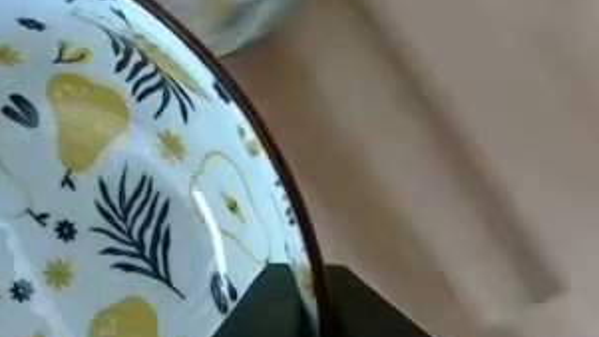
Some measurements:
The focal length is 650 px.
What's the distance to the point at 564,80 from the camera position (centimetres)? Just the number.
29.8

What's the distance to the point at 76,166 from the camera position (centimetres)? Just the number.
14.8

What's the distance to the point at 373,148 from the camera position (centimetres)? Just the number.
33.6

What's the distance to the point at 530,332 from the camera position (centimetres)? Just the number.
32.0

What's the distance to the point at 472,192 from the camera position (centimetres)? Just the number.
32.0

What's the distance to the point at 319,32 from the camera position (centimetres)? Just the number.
33.6

